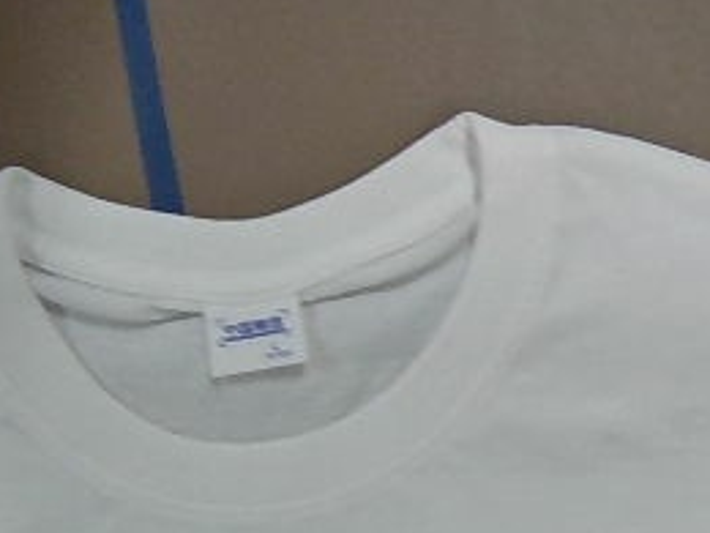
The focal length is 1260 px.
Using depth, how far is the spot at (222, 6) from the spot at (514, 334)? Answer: about 14.5 centimeters
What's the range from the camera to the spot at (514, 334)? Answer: about 41.3 centimeters
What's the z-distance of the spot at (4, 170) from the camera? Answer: about 42.4 centimeters
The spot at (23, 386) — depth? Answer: about 41.1 centimeters
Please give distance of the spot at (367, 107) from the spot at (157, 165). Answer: about 7.1 centimeters
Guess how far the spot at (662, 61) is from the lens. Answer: about 43.3 centimeters
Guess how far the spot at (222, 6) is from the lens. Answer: about 43.8 centimeters
